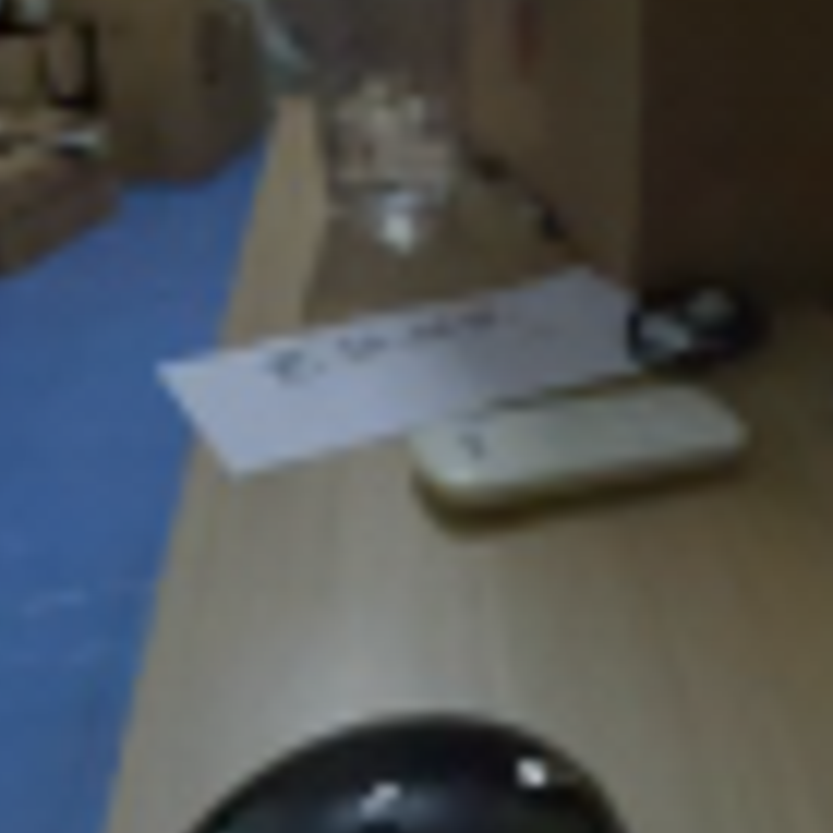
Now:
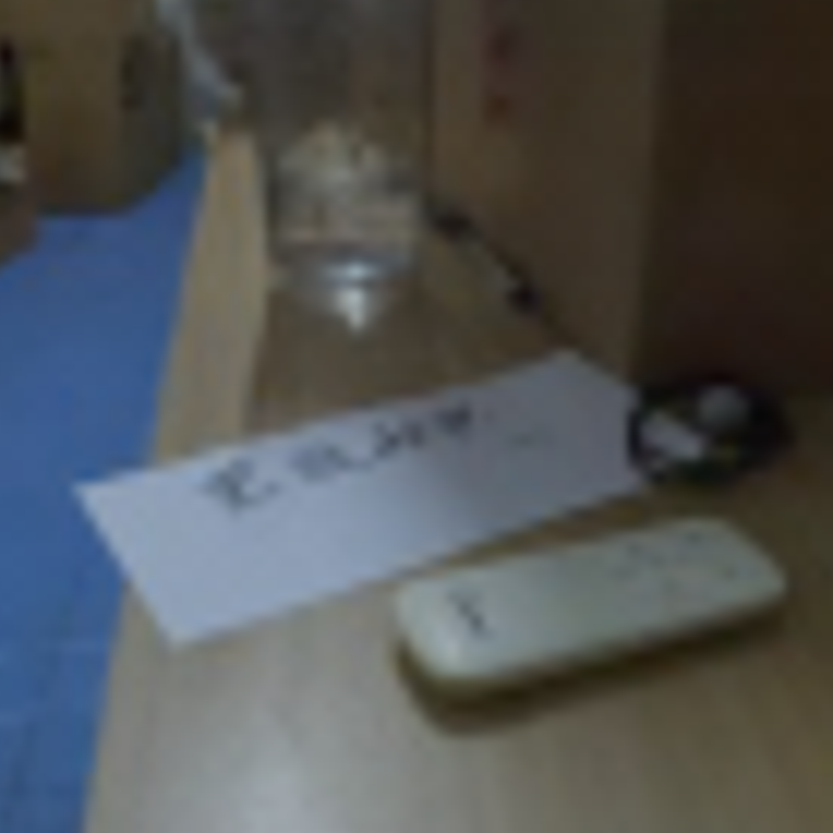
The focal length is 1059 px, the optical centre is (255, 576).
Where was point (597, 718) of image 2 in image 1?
[578, 532]
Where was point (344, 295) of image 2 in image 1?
[390, 225]
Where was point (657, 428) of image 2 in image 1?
[653, 325]
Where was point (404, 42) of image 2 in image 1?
[437, 4]
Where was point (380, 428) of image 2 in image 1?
[414, 323]
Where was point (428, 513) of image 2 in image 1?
[451, 383]
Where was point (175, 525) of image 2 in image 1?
[237, 393]
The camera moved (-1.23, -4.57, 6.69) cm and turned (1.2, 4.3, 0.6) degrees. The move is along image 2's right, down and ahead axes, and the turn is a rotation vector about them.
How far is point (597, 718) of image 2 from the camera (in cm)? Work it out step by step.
In image 1: (578, 532)
Lens distortion: too large to triangulate
Estimated depth ≈ 26.9 cm
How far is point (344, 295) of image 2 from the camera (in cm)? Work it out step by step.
In image 1: (390, 225)
Lens distortion: too large to triangulate
Estimated depth ≈ 47.3 cm
